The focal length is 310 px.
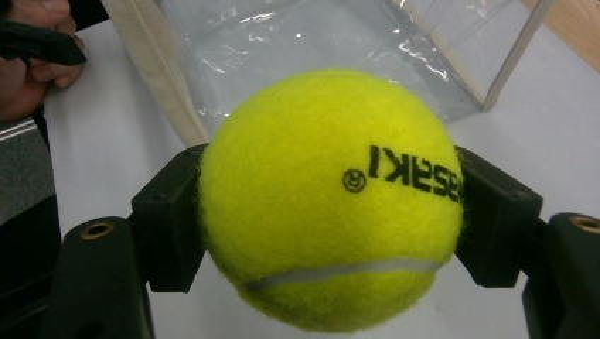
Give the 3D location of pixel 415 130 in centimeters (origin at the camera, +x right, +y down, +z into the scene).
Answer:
(2.7, -0.9, 7.1)

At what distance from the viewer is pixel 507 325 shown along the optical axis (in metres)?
0.213

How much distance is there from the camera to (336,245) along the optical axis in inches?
2.42

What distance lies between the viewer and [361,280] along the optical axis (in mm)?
62

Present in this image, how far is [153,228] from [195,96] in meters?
0.259

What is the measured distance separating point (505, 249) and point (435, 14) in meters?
0.325

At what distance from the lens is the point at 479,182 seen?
0.080m

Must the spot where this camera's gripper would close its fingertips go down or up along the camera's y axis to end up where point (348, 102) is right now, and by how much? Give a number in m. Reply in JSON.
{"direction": "up", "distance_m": 0.022}

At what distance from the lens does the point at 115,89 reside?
0.313m

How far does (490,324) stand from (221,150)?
0.236 metres

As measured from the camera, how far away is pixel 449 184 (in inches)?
2.85

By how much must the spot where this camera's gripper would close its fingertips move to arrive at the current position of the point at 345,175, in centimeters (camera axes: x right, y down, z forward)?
(0.1, -0.5, -4.9)

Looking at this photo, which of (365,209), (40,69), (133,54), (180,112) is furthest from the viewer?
(40,69)

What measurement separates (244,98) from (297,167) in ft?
0.840

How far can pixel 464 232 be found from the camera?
85mm

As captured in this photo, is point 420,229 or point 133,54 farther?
point 133,54

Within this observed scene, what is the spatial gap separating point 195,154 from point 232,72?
0.815 ft

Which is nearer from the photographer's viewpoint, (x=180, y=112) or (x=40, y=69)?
(x=180, y=112)

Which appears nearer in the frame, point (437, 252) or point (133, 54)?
point (437, 252)

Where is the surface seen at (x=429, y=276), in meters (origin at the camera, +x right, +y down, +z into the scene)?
(0.030, 0.025, 0.070)

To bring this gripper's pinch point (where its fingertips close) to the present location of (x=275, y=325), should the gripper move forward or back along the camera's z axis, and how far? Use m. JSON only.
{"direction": "forward", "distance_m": 0.107}

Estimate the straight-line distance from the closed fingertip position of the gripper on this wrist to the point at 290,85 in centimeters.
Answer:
4.8

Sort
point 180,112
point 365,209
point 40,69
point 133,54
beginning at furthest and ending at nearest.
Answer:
point 40,69, point 180,112, point 133,54, point 365,209

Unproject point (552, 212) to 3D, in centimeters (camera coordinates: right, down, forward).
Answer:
(20.0, 3.4, 24.1)

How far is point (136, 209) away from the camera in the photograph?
70 millimetres

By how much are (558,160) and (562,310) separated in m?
0.260

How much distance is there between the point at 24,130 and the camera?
114.7 cm
